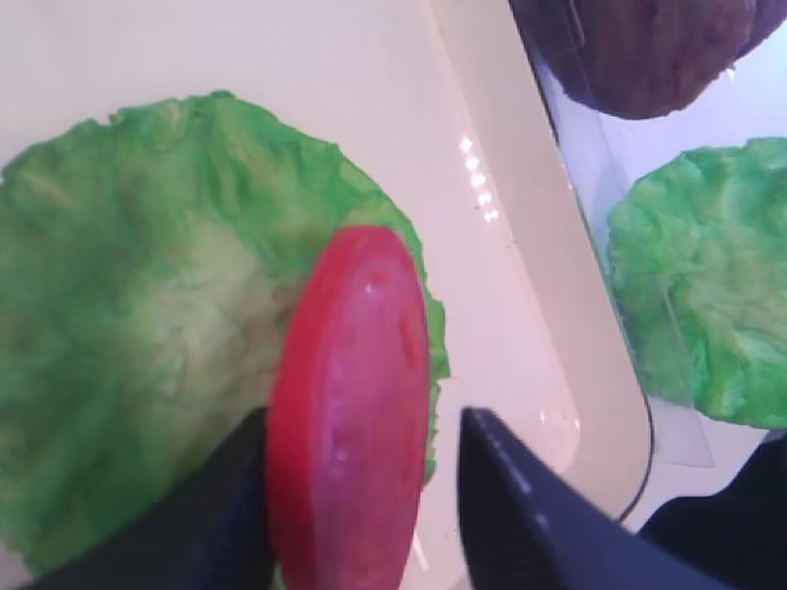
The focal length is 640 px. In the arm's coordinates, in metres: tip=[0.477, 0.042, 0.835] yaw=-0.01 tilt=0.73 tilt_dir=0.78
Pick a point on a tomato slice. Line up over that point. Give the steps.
Tomato slice: at (348, 512)
Spot straight below the gripper: (374, 432)
Offset right in the picture: about -0.012 m
Offset up in the picture: about -0.011 m
Picture right, in the arm's axes = (cos(yaw), sin(yaw)) = (cos(-0.01), sin(-0.01)) = (1.000, -0.010)
Picture up, in the arm's axes = (-sin(yaw), cos(yaw)) = (0.010, 1.000)
Move = offset right * picture right + offset up * picture up = -0.012 * (1.000, -0.010) + (-0.011) * (0.010, 1.000) = (-0.012, -0.011) m
Target = tip + move = (0.477, 0.042) + (-0.012, -0.011) = (0.465, 0.031) m
Length of the move = sqrt((-0.012)^2 + (-0.011)^2) = 0.016 m
Lined up already (within 0.02 m)? 0.016 < 0.02, so yes
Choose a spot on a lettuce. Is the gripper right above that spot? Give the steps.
Lettuce: at (118, 355)
Spot straight below the gripper: (374, 432)
Offset right in the picture: about -0.040 m
Offset up in the picture: about 0.015 m
Picture right, in the arm's axes = (cos(yaw), sin(yaw)) = (cos(-0.01), sin(-0.01)) = (1.000, -0.010)
Picture up, in the arm's axes = (-sin(yaw), cos(yaw)) = (0.010, 1.000)
Move = offset right * picture right + offset up * picture up = -0.040 * (1.000, -0.010) + 0.015 * (0.010, 1.000) = (-0.040, 0.015) m
Target = tip + move = (0.477, 0.042) + (-0.040, 0.015) = (0.437, 0.057) m
Length of the move = sqrt((-0.040)^2 + 0.015^2) = 0.043 m
Lined up (within 0.02 m)? 0.043 >= 0.02, so no
